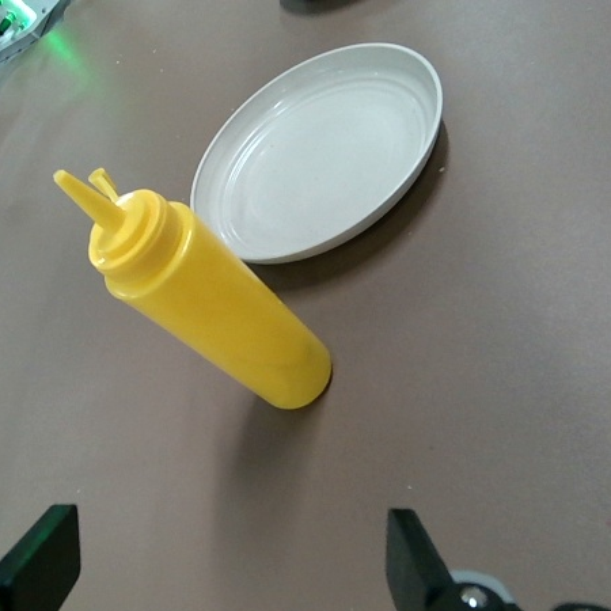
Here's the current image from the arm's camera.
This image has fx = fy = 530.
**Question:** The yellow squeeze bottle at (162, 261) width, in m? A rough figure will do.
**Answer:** Around 0.04 meters, I'd say.

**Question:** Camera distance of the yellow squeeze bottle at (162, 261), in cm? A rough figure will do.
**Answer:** I'd say 20 centimeters.

